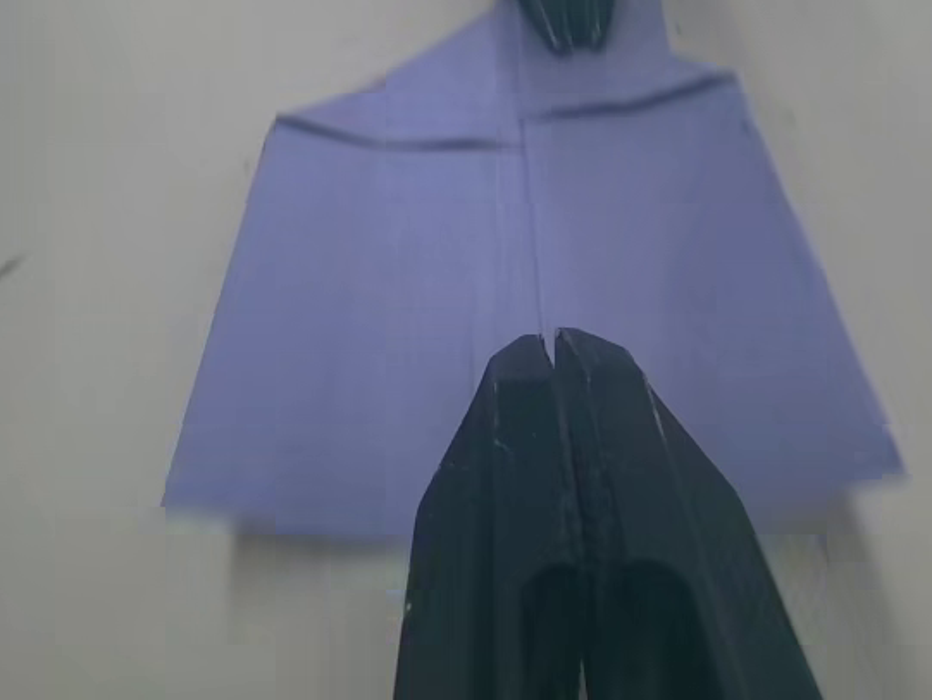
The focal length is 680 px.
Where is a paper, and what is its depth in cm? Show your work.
Location: (505, 192)
Endpoints: (172, 461), (780, 191)
Size in pixels = √((780 − 172)² + (461 − 191)²) = 665 px
True size ≈ 10.9 cm
Depth = focal length × true size / size in pixels = 680 × 10.9 / 665 = 11.1 cm
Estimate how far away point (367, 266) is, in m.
0.12
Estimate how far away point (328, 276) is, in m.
0.11
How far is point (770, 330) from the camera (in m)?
0.10
